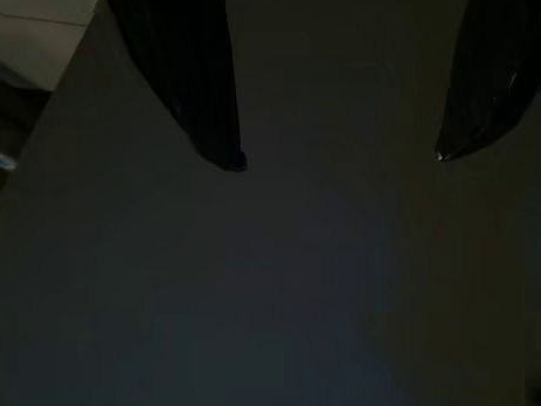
| nearer to lens (pixel <115, 5> / pixel <302, 293>) | pixel <115, 5> |
| est. distance pixel <496, 38> to pixel <115, 5> | 6.5 cm |
| pixel <506, 49> compared to pixel <264, 389>, nearer | pixel <506, 49> |
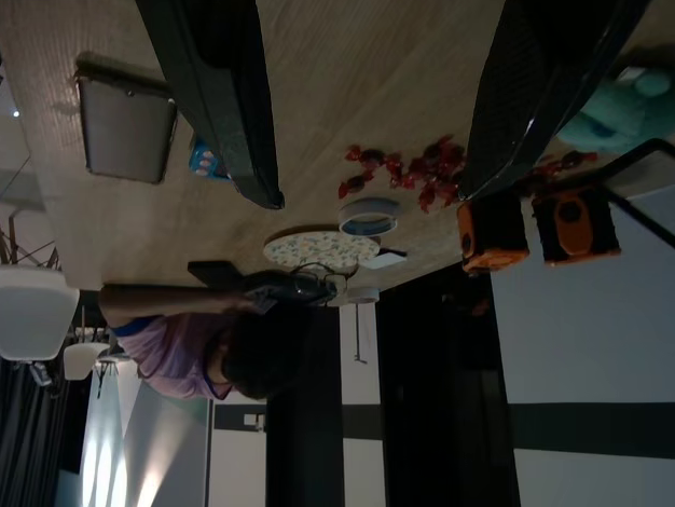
| nearer to lens (pixel <591, 136> / pixel <216, 132>) | pixel <216, 132> |
| est. distance pixel <342, 38> to pixel <149, 181> | 27.1 cm |
| pixel <74, 218> compared to pixel <253, 153>, nearer | pixel <253, 153> |
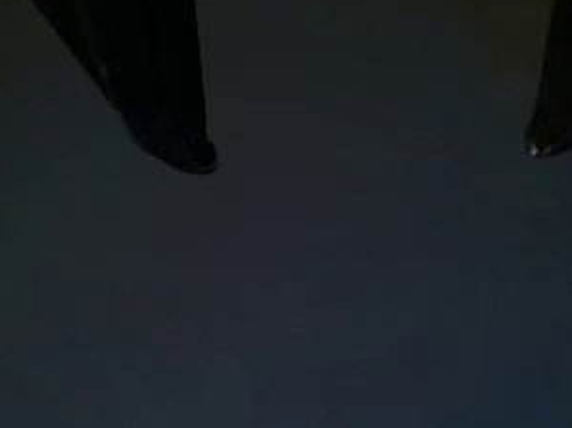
| nearer to lens (pixel <83, 39> / pixel <110, 400>) | pixel <83, 39> |
| est. distance pixel <110, 400> to pixel <183, 346> | 4.1 cm |
| pixel <244, 361> compared to pixel <114, 25>, nearer | pixel <114, 25> |
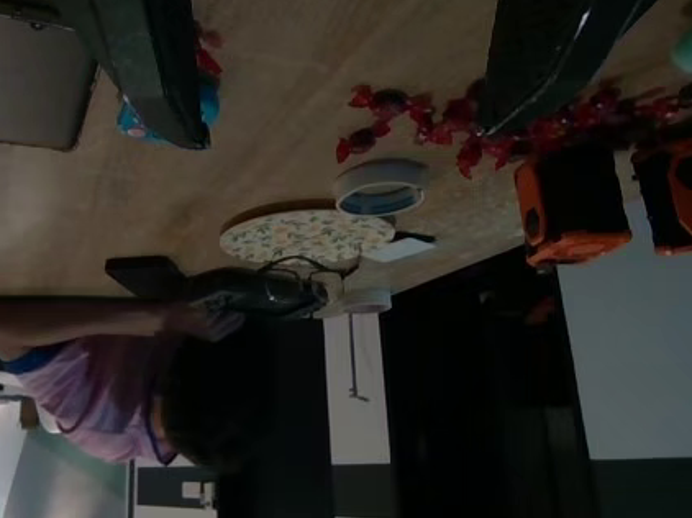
| est. distance pixel <451, 159> to pixel <25, 338> | 64.4 cm |
| pixel <25, 338> compared to pixel <243, 225>, nearer | pixel <243, 225> |
